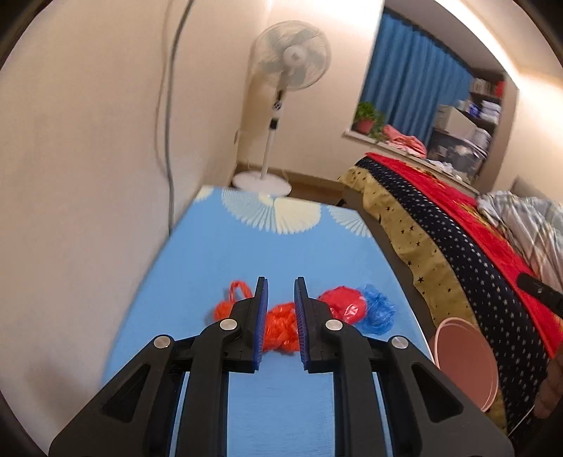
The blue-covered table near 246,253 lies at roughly 393 mm from the camera.
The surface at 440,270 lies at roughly 504 mm from the camera.
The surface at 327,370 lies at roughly 66 mm from the camera.
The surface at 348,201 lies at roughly 1222 mm from the camera.
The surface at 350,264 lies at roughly 430 mm from the camera.
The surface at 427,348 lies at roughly 261 mm from the camera.
